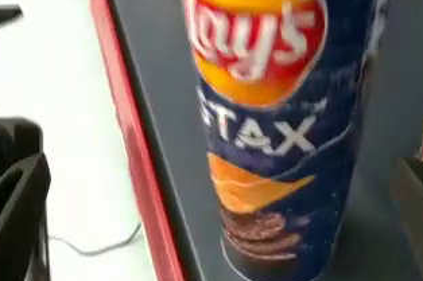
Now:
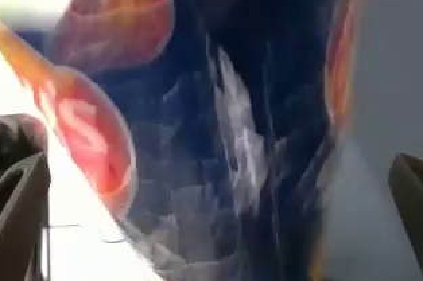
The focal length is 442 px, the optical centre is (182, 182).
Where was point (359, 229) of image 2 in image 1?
hidden
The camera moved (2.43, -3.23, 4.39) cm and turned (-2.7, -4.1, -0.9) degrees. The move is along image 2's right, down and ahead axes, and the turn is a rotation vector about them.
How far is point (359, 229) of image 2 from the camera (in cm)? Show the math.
Same point in image 1: hidden, so can't triangulate
Depth by eye ≈ 25.0 cm
